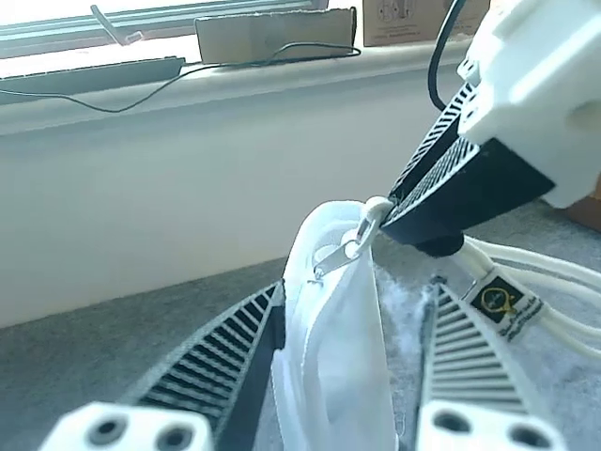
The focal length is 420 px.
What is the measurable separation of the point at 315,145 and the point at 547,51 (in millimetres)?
538

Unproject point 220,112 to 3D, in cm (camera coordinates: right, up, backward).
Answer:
(-10.5, 14.8, -56.3)

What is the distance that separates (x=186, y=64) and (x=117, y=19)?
182 millimetres

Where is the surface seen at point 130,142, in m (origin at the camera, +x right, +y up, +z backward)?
(-0.210, 0.101, -0.528)

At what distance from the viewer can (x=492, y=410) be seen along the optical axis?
0.240 feet

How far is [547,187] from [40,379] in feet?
1.741

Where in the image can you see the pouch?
(329, 349)

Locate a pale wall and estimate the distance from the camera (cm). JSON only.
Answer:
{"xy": [170, 188], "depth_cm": 56.7}

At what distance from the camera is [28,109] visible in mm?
446

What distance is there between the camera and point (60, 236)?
1.777ft

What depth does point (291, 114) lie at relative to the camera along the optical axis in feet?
1.983

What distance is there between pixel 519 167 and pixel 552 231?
0.636m

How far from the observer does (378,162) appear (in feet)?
2.230

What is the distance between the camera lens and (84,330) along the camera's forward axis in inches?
21.45

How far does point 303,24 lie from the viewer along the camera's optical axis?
21.10 inches

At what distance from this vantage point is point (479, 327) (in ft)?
0.314
